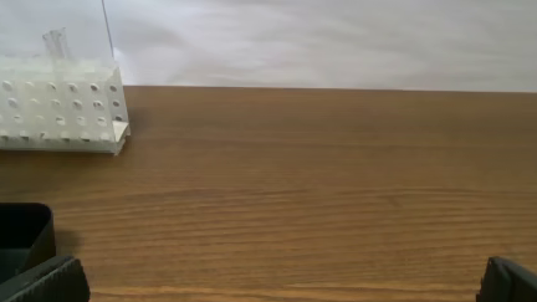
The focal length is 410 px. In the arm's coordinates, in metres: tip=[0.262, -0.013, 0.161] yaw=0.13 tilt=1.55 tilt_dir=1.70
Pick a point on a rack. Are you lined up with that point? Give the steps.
Rack: pixel (27, 102)
Where the gripper would land if lowered straight down: below the picture
Gap right in the picture ≈ -0.272 m
Gap up in the picture ≈ 0.322 m
Picture right, in the arm's axes = (cos(yaw), sin(yaw)) = (cos(0.13), sin(0.13)) = (0.992, 0.130)
Picture up, in the arm's axes = (-sin(yaw), cos(yaw)) = (-0.130, 0.992)
Move = gap right × picture right + gap up × picture up = -0.272 × (0.992, 0.130) + 0.322 × (-0.130, 0.992) = (-0.312, 0.284) m
Goal = tip + move = (0.262, -0.013) + (-0.312, 0.284) = (-0.050, 0.271) m
Length of the move = √((-0.312)² + 0.284²) = 0.422 m
Lined up (within 0.02 m)? 0.422 ≥ 0.02, so no
